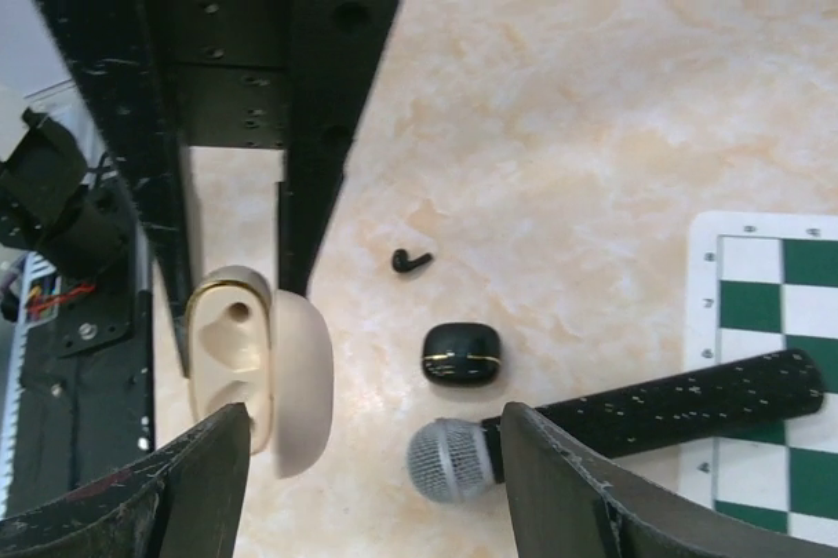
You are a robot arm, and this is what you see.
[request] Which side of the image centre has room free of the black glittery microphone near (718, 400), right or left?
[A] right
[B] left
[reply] [B] left
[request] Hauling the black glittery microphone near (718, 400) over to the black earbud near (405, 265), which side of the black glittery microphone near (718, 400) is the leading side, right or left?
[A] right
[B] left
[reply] [B] left
